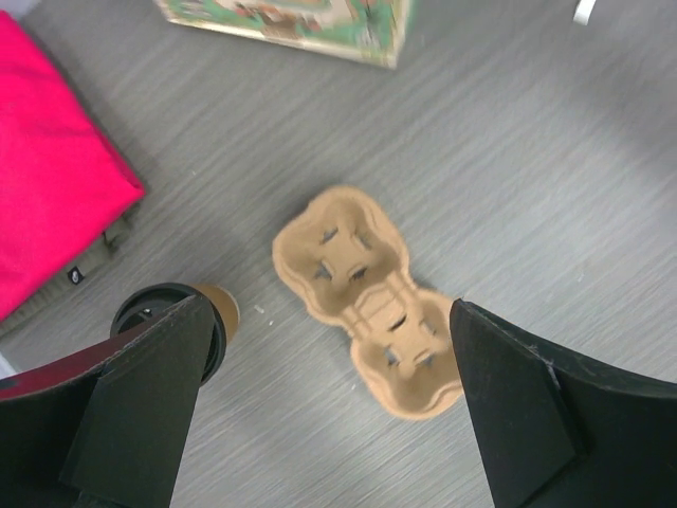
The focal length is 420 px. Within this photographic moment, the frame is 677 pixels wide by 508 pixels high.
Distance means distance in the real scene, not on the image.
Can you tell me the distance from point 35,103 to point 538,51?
1.457 feet

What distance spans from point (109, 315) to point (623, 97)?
0.530 m

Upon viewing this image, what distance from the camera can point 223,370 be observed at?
413mm

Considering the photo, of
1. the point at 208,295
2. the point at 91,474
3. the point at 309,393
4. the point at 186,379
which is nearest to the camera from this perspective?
the point at 91,474

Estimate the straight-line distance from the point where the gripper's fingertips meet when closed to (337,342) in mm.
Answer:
263

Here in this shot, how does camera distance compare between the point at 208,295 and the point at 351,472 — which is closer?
the point at 208,295

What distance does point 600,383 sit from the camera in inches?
2.83

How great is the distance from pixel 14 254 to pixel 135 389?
1.177ft

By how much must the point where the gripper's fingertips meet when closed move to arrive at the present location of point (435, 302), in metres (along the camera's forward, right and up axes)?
(0.203, 0.084, -0.021)

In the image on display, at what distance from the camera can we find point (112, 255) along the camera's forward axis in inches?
16.11

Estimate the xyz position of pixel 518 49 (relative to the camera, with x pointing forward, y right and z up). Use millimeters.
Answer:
(373, 162, 187)

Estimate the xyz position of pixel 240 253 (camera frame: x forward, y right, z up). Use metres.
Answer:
(0.402, -0.096, 0.003)

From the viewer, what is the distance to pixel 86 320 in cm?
41.7

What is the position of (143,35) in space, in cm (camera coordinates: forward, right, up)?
(39.2, -18.7, 21.1)

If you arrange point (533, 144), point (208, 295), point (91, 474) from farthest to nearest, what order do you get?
1. point (533, 144)
2. point (208, 295)
3. point (91, 474)

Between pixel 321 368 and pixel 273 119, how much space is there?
9.61 inches

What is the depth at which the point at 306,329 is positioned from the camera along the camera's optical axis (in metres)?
0.405

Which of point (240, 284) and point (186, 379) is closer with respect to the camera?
point (186, 379)

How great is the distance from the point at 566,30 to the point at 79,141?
43.9 centimetres

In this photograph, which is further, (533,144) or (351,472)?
(351,472)

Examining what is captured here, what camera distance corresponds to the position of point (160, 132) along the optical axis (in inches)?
15.67

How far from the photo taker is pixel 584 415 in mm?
70

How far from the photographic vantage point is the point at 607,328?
387 millimetres

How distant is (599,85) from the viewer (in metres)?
0.371

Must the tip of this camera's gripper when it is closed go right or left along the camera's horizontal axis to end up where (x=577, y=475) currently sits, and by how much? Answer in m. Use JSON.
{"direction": "right", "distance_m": 0.046}

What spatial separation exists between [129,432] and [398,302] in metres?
0.279

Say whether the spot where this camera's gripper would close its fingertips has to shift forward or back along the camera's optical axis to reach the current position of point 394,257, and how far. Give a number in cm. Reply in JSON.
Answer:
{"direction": "forward", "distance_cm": 20.8}
